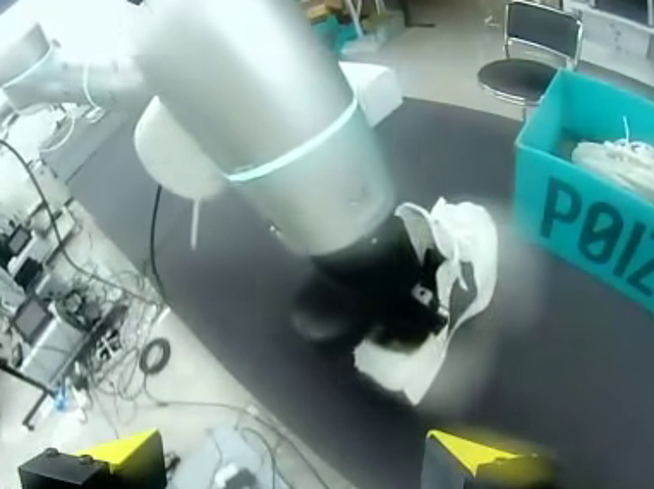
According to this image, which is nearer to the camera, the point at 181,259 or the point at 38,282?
the point at 181,259

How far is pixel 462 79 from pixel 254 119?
260.0cm

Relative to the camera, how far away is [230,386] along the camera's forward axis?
4.357 feet

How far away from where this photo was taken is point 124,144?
1365 mm

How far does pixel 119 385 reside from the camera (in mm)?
1519

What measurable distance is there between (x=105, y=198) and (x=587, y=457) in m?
1.374

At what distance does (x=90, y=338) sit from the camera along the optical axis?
1.704 m

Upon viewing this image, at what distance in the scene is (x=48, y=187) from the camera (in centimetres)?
325.5

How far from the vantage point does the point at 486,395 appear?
361 millimetres

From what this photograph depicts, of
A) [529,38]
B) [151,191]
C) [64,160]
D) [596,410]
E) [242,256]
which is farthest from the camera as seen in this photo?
[64,160]

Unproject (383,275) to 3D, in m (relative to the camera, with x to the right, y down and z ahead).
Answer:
(0.043, 0.023, 0.274)

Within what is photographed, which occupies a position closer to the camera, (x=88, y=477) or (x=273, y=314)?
(x=88, y=477)

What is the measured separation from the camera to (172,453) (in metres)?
1.191

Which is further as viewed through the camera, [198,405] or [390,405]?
[198,405]

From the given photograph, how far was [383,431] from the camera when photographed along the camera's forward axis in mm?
371

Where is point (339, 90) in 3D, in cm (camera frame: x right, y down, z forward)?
(0.8, -8.8, 19.3)

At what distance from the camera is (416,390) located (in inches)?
14.66

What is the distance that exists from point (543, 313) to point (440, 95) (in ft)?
7.154

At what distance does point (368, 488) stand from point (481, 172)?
51.8 cm

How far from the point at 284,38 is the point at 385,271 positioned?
17.9cm

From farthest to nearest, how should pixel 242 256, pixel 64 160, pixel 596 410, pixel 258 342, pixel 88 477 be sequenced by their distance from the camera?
pixel 64 160, pixel 242 256, pixel 258 342, pixel 596 410, pixel 88 477

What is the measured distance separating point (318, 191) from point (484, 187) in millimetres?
448

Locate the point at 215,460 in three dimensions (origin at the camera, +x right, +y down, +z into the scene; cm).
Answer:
(-38.6, 74.5, 105.7)
